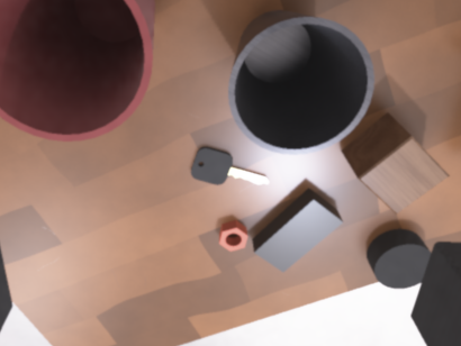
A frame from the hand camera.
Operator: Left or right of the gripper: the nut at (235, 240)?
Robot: right
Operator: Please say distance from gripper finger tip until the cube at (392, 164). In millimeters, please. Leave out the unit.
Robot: 200
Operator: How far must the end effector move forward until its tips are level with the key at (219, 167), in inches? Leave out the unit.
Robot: 7.6
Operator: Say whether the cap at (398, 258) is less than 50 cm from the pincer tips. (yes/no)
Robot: yes
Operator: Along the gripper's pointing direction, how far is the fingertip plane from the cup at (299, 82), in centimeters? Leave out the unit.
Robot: 18.2
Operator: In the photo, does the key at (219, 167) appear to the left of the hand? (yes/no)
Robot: no
